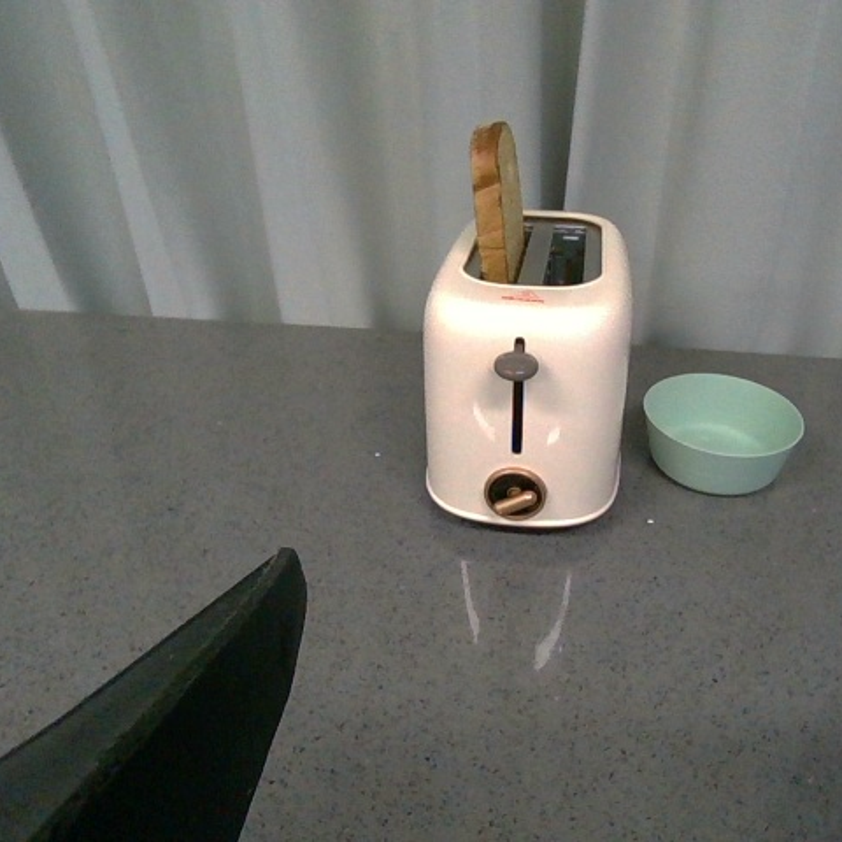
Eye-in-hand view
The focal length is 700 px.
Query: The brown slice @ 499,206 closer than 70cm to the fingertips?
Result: Yep
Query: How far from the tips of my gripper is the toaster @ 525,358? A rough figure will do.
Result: ~0.29m
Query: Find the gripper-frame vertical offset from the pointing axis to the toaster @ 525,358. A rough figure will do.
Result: Down by 0.09m
